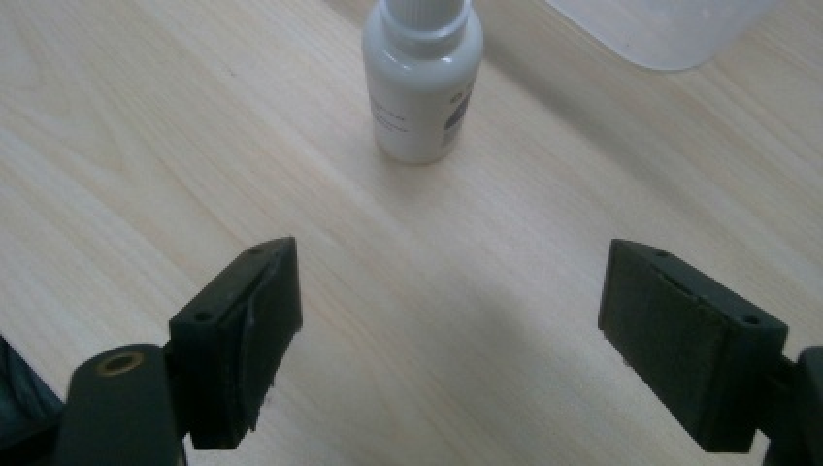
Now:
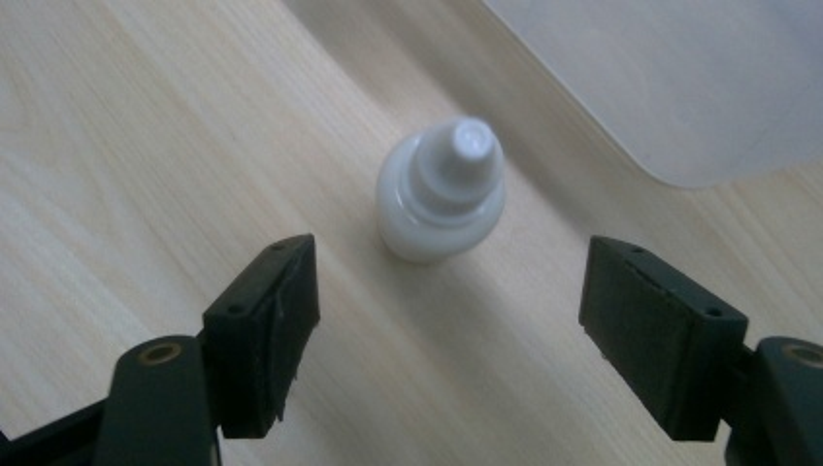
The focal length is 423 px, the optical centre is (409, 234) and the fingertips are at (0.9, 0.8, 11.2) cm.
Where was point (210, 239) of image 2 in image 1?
[216, 165]
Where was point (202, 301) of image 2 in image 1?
[212, 223]
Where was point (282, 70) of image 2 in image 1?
[271, 11]
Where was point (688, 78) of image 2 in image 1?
out of view
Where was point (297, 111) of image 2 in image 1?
[288, 44]
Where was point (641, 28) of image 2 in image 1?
out of view
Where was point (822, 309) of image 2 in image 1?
out of view
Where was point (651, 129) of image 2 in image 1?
[625, 21]
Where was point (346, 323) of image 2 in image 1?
[353, 229]
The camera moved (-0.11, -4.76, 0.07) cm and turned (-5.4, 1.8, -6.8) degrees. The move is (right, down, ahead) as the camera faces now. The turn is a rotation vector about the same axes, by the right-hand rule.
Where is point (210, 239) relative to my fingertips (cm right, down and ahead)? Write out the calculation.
Same point in image 1: (216, 165)
Lens distortion: small
Without the rotation = (216, 165) rotated by (5.4, -1.8, 6.8) degrees = (207, 98)
Parallax in y = 98 - 239 = -141 px
Pixels from centre = 98 - 234 = -136 px
Depth = (focal length * move down - pixels from centre * move ahead) / parallax = (423 * (-4.76) - (-136) * 0.07) / (-141) = (-2013.48 - (-9.52)) / (-141) = -2003.96 / (-141) = 14.2 cm
Right of the camera = (x - centre x) * depth / focal length = (210 - 409) * 14.2 / 423 = -6.7 cm
Down from the camera = (y - centre y) * depth / focal length = (239 - 234) * 14.2 / 423 = 0.2 cm
Offset = (right, down, depth) - fingertips = (-6.7, 0.2, 14.2) - (0.9, 0.8, 11.2) = (-7.6, -0.6, 3.0) cm
Between the fingers? no
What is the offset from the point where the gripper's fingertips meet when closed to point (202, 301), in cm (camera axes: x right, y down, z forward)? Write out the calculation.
Same point in image 1: (212, 223)
Lens distortion: small
Without the rotation = (212, 223) rotated by (5.4, -1.8, 6.8) degrees = (199, 158)
Parallax in y = 158 - 301 = -143 px
Pixels from centre = 158 - 234 = -76 px
Depth = (focal length * move down - pixels from centre * move ahead) / parallax = (423 * (-4.76) - (-76) * 0.07) / (-143) = (-2013.48 - (-5.32)) / (-143) = -2008.16 / (-143) = 14.0 cm
Right of the camera = (x - centre x) * depth / focal length = (202 - 409) * 14.0 / 423 = -6.9 cm
Down from the camera = (y - centre y) * depth / focal length = (301 - 234) * 14.0 / 423 = 2.2 cm
Offset = (right, down, depth) - fingertips = (-6.9, 2.2, 14.0) - (0.9, 0.8, 11.2) = (-7.8, 1.4, 2.8) cm
Between the fingers? no
